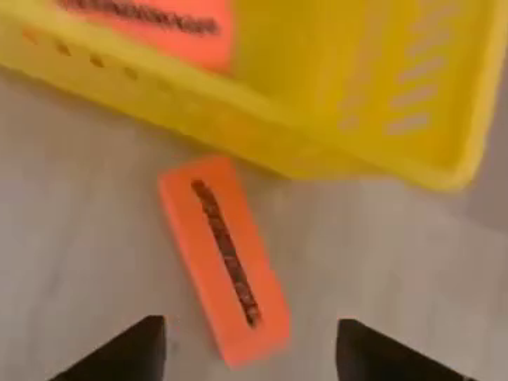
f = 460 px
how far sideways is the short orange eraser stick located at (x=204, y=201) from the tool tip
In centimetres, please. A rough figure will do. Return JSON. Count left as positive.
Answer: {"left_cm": 1}
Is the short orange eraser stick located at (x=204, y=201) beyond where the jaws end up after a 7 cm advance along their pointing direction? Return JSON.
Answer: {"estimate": false}
